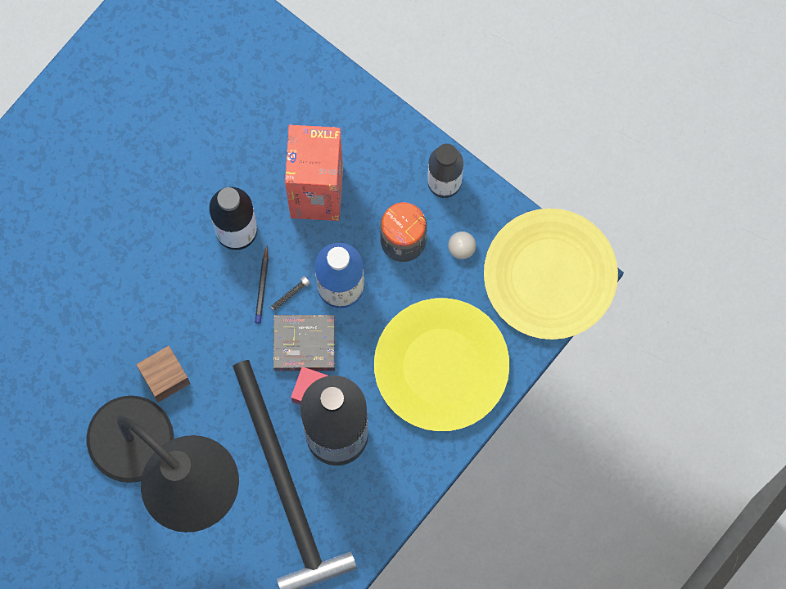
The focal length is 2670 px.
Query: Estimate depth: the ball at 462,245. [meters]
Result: 3.78 m
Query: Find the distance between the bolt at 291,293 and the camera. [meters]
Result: 3.79 m
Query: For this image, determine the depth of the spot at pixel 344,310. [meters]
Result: 3.80 m
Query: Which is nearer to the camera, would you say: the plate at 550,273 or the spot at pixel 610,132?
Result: the plate at 550,273
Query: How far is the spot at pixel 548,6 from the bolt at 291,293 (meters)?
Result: 1.16 m
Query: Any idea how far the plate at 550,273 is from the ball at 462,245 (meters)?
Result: 0.14 m
